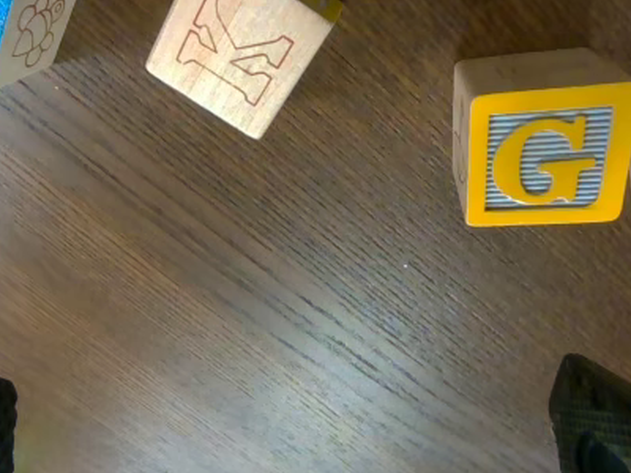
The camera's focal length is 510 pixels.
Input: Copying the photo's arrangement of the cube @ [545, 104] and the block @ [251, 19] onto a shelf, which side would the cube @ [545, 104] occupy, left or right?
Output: right
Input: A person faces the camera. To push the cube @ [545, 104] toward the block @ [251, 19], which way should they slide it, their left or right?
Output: right
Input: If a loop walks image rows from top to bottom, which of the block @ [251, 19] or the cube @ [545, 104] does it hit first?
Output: the block
